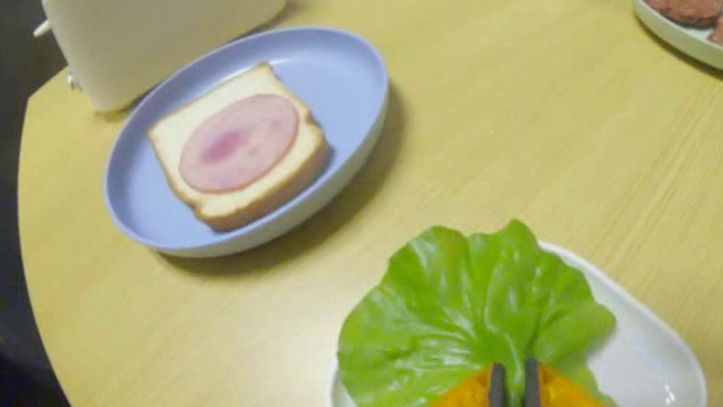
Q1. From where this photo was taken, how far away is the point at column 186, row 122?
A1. 287 mm.

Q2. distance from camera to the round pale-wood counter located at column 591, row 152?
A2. 239 mm.

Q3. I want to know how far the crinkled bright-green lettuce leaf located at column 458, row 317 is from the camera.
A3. 161 mm.

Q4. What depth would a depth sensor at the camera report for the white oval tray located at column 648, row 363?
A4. 145 mm.

